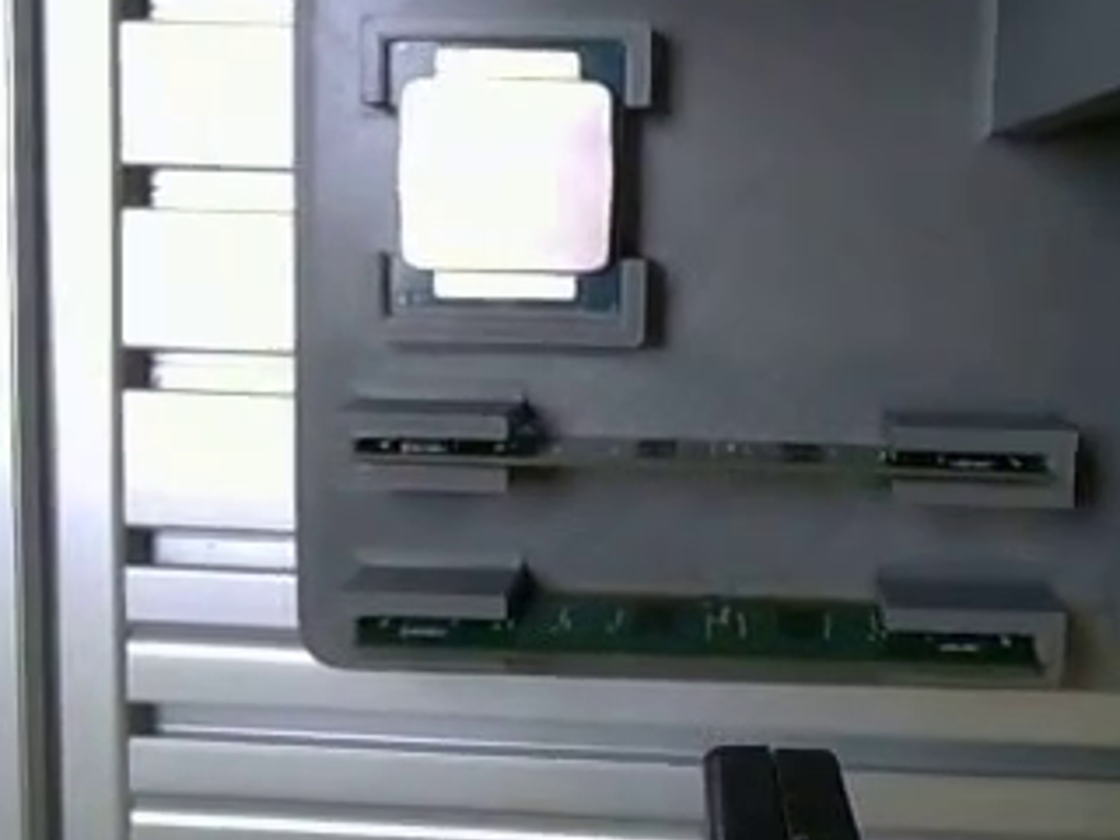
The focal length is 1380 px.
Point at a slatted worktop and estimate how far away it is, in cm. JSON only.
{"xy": [232, 764], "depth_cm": 31.4}
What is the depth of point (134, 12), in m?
0.297
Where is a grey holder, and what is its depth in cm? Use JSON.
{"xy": [841, 253], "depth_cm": 28.6}
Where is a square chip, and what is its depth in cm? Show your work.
Location: (509, 176)
Edge pixels: (400, 173), (614, 173)
Size in pixels = 614 − 400 = 214 px
Physical size ≈ 4.3 cm
Depth = focal length × physical size / size in pixels = 1380 × 4.3 / 214 = 27.7 cm
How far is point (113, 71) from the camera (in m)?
0.297
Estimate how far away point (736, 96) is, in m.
0.284
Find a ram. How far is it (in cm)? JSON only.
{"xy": [708, 621], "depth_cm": 28.6}
